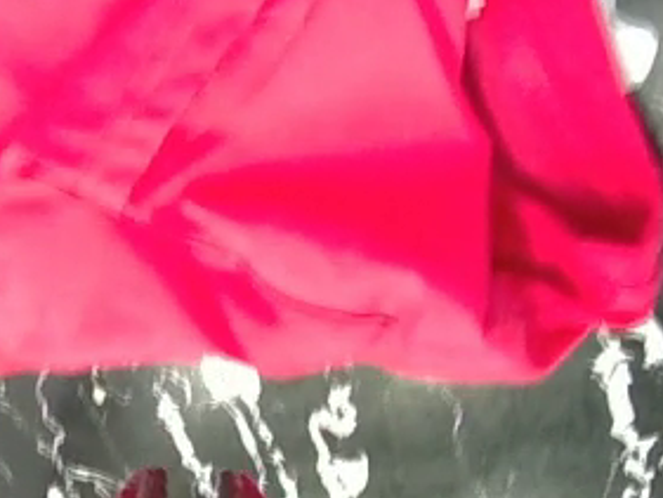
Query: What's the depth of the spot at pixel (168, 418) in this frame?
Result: Approximately 41.4 centimeters
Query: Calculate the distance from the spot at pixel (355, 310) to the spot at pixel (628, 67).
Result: Approximately 10.6 centimeters
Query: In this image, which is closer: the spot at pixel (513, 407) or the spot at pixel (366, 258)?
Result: The spot at pixel (366, 258)
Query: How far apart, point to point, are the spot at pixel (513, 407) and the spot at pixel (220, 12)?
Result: Approximately 17.7 centimeters
